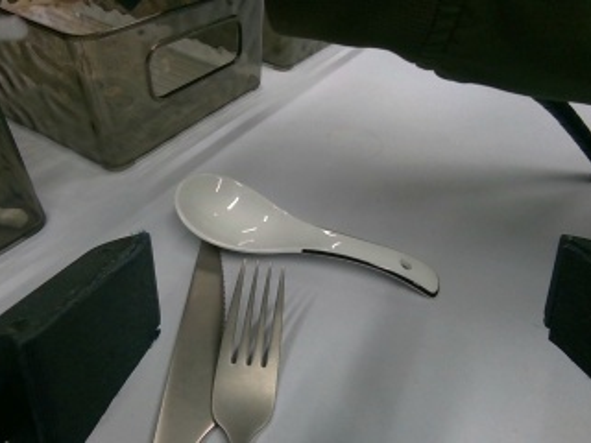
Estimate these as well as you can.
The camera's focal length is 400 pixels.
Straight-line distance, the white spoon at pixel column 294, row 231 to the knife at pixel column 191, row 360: 8cm.
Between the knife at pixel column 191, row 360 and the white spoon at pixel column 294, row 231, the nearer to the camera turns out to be the knife.
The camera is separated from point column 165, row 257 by 20cm.
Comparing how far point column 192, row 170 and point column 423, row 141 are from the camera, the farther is point column 423, row 141.
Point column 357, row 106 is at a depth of 32cm.
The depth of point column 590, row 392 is 16cm.
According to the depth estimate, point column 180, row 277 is 19cm from the camera.
